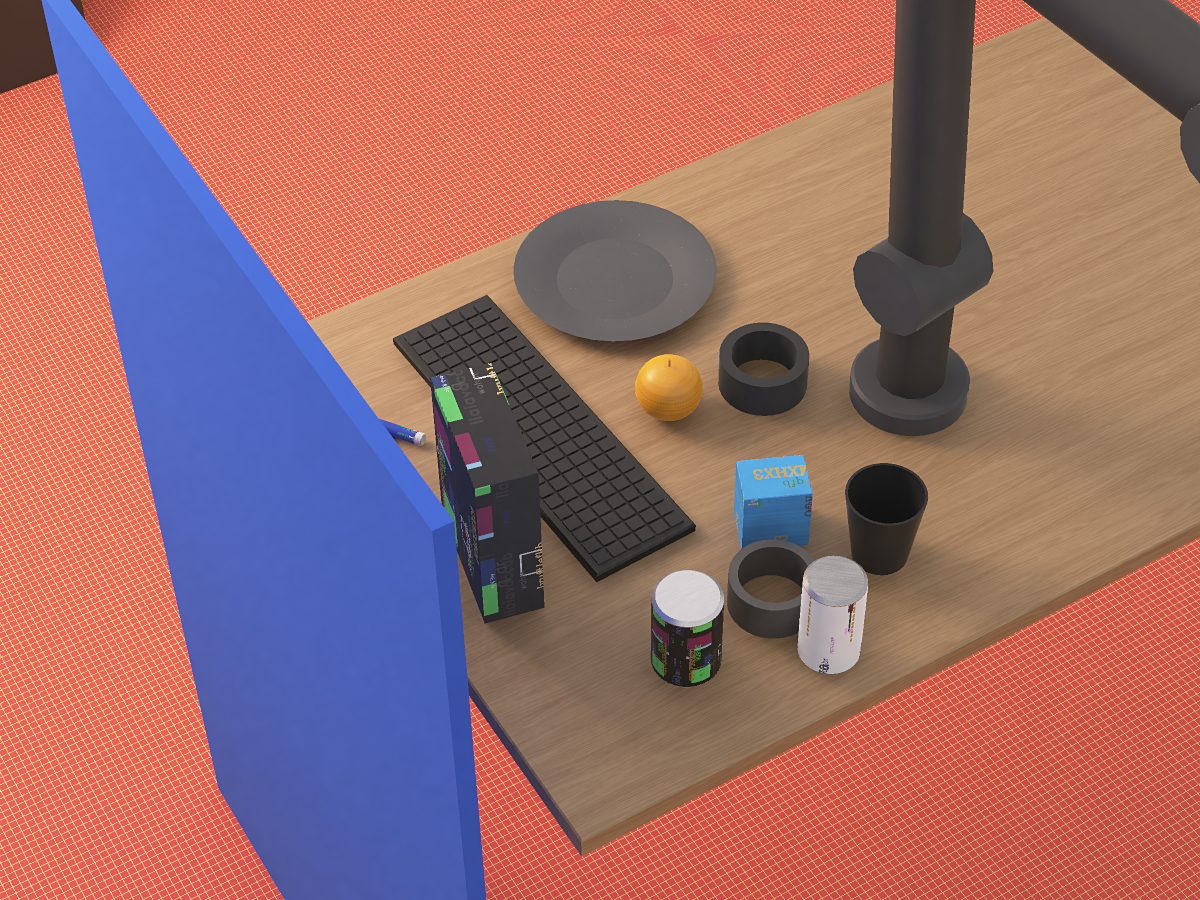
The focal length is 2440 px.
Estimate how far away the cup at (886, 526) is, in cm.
261.6
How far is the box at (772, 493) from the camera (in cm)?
268.1
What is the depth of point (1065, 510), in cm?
268.8
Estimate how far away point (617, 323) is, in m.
2.879
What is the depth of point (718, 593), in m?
2.474
